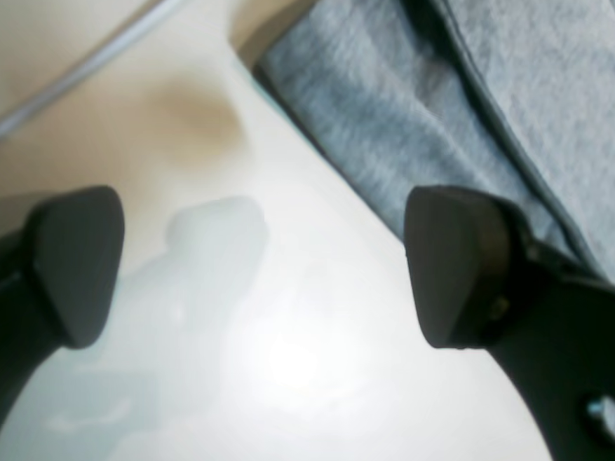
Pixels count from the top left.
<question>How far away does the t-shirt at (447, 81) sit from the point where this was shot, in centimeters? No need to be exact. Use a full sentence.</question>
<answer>The distance between the lens and the t-shirt at (447, 81) is 22cm.</answer>
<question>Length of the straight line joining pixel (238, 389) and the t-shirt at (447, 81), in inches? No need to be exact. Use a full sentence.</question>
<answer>The straight-line distance between pixel (238, 389) and the t-shirt at (447, 81) is 8in.</answer>
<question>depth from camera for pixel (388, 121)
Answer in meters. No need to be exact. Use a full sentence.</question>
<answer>The range from the camera to pixel (388, 121) is 0.20m.</answer>
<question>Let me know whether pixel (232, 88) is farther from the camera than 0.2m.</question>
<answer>no</answer>
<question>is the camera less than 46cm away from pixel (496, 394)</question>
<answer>yes</answer>
